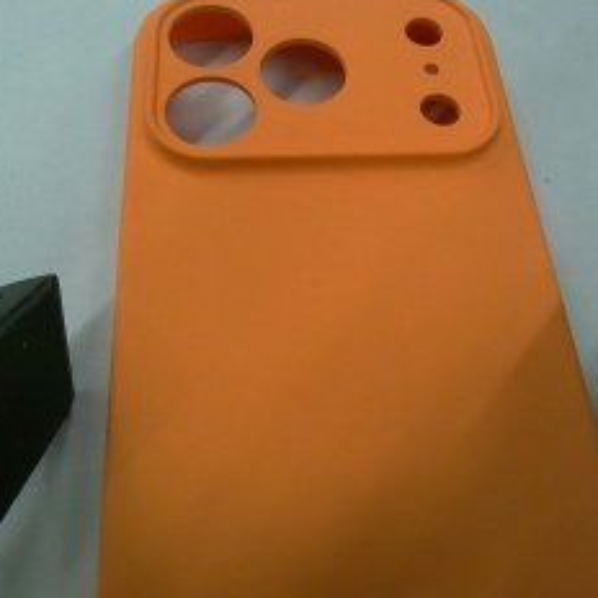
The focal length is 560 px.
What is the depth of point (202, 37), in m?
0.12
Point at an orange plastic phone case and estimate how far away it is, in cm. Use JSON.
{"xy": [354, 454], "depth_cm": 8.3}
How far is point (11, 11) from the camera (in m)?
0.13
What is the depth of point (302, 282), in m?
0.09
